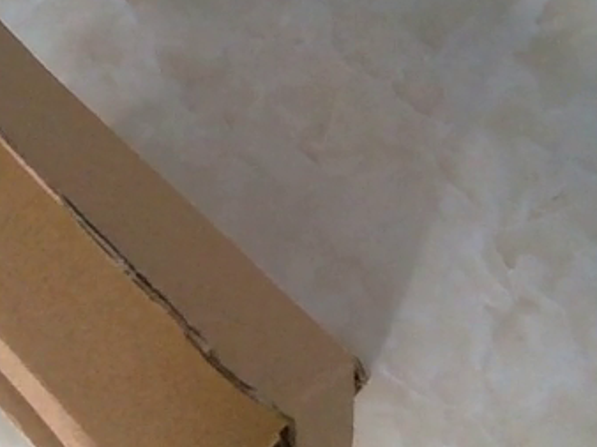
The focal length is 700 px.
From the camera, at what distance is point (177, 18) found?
30.6cm

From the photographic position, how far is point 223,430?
0.110m

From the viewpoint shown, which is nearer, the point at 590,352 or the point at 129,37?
the point at 590,352

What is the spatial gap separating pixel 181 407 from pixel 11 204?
0.158 feet

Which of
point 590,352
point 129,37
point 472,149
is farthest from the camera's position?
point 129,37

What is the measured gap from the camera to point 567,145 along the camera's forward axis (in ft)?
0.911

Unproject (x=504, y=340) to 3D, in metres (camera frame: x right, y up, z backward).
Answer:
(0.077, -0.044, -0.263)

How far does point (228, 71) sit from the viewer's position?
298 millimetres

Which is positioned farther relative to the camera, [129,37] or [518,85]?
[129,37]

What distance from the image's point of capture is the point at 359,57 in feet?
0.965

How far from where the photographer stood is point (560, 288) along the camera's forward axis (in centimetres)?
26.5

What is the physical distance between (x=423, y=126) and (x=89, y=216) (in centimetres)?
22.0

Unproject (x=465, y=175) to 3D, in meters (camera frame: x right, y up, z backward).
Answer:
(0.066, 0.019, -0.279)

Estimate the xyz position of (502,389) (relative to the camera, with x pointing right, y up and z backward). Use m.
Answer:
(0.076, -0.062, -0.259)

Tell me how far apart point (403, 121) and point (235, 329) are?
0.713 feet

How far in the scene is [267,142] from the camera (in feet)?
0.949

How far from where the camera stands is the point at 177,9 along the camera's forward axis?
1.007 feet

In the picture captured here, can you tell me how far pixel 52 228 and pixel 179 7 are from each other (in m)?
0.209

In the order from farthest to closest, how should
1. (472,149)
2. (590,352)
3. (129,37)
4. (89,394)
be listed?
(129,37), (472,149), (590,352), (89,394)

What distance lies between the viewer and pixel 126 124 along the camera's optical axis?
0.297 meters

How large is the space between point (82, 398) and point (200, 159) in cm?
18.5

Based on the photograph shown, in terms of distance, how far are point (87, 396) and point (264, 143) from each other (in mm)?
187

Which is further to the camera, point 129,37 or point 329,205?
point 129,37
